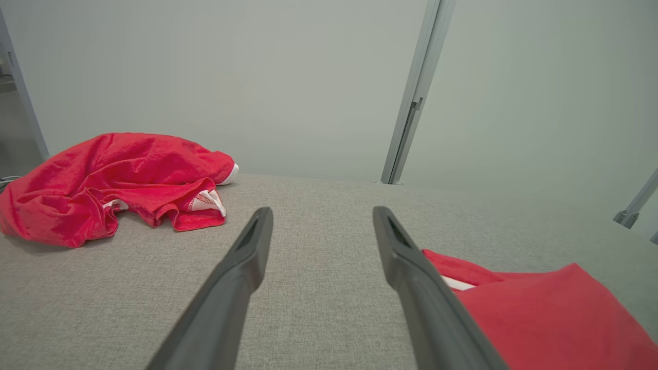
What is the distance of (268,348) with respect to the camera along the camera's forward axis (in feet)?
0.625

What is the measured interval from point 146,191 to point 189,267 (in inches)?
5.51

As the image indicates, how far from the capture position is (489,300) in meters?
0.215

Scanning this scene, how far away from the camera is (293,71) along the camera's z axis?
64.6 centimetres

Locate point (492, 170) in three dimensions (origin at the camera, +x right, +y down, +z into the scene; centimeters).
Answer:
(53.5, -2.8, 82.8)

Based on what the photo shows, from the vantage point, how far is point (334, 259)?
0.912 ft

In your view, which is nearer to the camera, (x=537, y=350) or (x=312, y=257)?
(x=537, y=350)

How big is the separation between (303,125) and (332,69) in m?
0.165

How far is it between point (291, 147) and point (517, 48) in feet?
2.193

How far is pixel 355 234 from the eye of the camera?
32.2cm

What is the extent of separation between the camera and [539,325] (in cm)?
19.7

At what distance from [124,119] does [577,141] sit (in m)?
1.343

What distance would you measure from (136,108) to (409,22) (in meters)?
0.725

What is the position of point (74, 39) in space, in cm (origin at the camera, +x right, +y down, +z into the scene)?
(-59.4, -33.0, 55.8)

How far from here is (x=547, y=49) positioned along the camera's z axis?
661 millimetres

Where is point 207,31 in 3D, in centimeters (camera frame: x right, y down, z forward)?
(-28.2, -34.7, 58.6)

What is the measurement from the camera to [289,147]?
73.7cm

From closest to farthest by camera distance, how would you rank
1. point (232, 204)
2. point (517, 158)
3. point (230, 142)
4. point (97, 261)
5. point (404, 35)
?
point (97, 261) < point (232, 204) < point (404, 35) < point (230, 142) < point (517, 158)

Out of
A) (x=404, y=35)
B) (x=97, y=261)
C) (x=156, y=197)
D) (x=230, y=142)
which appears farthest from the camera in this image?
(x=230, y=142)

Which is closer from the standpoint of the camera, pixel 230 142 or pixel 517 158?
pixel 230 142

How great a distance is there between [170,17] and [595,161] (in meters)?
1.324

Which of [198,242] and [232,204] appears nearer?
[198,242]

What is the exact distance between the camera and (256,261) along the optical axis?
0.264 feet
